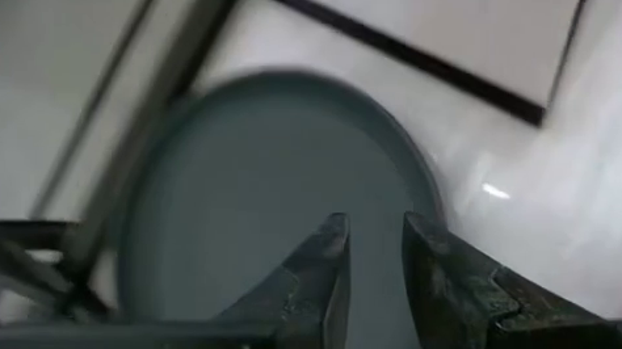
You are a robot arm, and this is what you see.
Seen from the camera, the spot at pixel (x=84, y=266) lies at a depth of 31.3 cm.
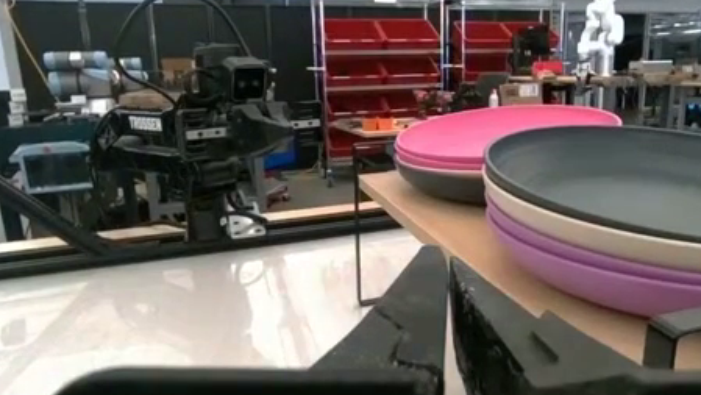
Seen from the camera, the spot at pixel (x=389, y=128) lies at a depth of 302.8 cm.
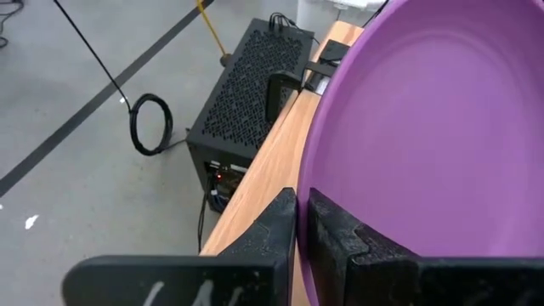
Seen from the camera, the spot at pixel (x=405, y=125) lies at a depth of 12.8 cm.
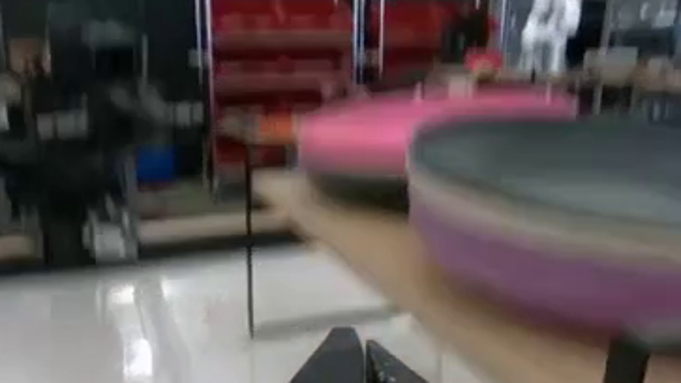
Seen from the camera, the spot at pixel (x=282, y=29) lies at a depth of 394.1 cm.
